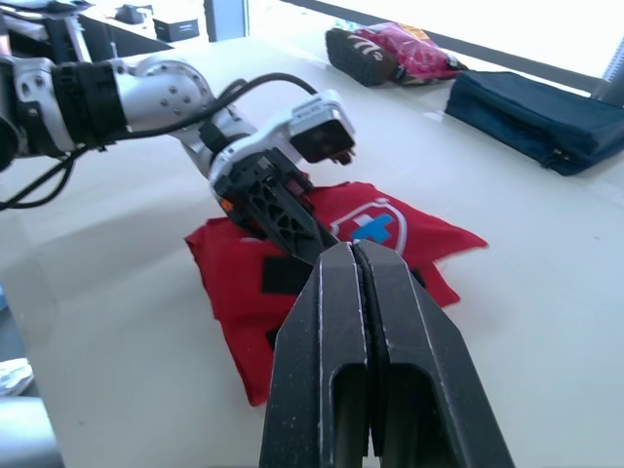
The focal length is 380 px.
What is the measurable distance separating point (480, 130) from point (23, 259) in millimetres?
600

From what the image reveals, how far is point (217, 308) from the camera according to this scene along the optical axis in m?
0.253

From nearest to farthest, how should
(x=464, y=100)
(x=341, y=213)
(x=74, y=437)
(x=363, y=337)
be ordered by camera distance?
(x=363, y=337), (x=74, y=437), (x=341, y=213), (x=464, y=100)

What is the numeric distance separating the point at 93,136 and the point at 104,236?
94mm

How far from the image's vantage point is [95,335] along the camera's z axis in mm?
277

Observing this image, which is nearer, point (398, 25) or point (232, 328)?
point (232, 328)

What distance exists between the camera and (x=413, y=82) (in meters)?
0.678

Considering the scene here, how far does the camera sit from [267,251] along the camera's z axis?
0.864ft

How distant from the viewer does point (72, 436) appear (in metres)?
0.224

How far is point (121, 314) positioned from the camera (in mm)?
292

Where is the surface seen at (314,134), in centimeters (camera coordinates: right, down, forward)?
(0.0, -7.6, 29.5)

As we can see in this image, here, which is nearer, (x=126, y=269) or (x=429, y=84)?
(x=126, y=269)

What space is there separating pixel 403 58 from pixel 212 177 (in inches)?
20.01

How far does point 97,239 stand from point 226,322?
18.1cm

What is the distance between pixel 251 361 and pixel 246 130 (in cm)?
19.0

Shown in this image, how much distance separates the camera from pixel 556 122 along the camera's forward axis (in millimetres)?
502

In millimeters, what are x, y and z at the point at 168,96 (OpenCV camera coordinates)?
(-118, -111, 309)

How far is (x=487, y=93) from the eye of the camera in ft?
1.851

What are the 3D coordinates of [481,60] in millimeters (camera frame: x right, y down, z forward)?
(357, -366, 809)

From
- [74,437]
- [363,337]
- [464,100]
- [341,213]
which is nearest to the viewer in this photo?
[363,337]

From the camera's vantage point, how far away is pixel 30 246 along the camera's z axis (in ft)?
1.117

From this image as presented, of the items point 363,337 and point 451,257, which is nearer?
point 363,337

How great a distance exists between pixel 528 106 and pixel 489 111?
54mm
